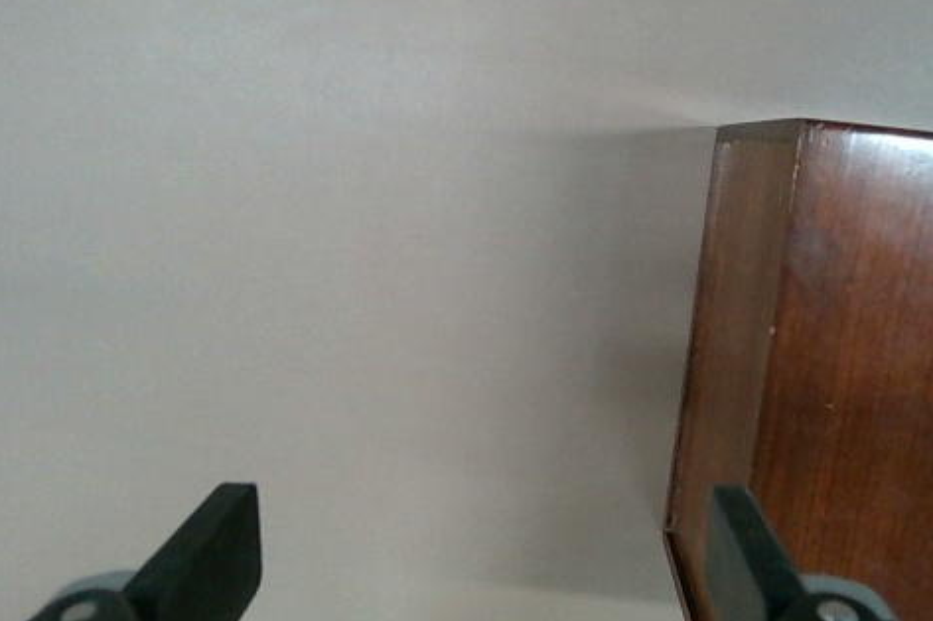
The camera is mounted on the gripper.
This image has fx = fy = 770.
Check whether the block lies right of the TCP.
Yes

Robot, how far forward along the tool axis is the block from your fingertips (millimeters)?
Around 242 millimetres

